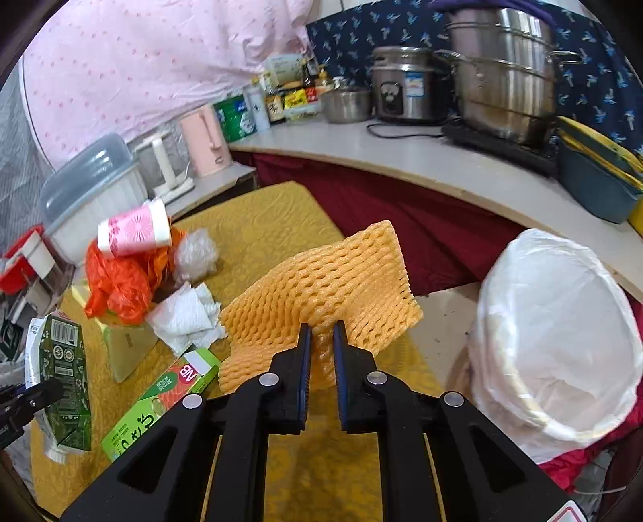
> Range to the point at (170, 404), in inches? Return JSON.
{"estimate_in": 6}
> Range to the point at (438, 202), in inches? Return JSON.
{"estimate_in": 18}
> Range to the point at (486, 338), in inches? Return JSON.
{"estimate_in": 7}
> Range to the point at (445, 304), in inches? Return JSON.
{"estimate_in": 19}
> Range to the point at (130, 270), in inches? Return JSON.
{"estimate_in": 8}
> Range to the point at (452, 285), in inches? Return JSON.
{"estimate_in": 23}
